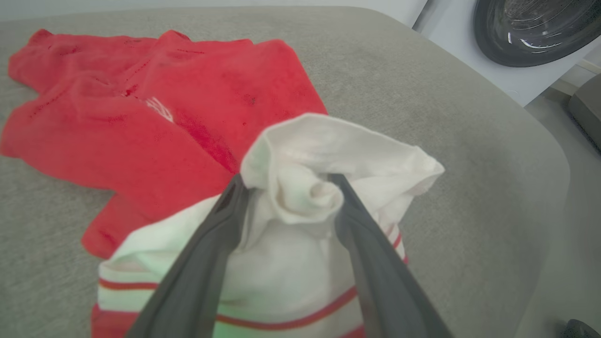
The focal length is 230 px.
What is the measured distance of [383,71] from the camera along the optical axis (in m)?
0.29

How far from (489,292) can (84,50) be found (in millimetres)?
359

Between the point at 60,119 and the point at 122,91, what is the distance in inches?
1.35

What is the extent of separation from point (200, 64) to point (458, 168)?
0.24 m

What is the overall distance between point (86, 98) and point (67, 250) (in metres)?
0.08

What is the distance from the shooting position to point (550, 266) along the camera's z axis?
184 mm

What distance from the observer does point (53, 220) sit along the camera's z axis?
11.0cm

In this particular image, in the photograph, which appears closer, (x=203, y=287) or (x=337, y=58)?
(x=203, y=287)

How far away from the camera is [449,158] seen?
0.719 feet

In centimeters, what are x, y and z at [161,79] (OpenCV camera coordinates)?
(-8.1, -4.8, 13.3)

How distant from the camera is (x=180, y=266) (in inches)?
2.43

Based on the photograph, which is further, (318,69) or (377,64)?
(377,64)

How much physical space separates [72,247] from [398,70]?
348mm

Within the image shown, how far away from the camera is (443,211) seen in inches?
7.25

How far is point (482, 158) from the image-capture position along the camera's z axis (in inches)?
9.36

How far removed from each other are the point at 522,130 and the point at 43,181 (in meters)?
0.48

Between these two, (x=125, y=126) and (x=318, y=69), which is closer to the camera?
(x=125, y=126)

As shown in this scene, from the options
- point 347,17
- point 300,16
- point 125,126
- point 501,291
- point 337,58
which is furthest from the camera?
point 347,17

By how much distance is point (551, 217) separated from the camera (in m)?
0.22

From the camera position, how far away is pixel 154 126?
0.11 meters

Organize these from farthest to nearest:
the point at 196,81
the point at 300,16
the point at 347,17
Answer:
the point at 347,17 > the point at 300,16 > the point at 196,81

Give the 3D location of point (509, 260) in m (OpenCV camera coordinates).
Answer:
(0.172, 0.081, 0.179)

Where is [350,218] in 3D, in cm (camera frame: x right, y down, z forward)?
(1.8, 2.0, 7.9)
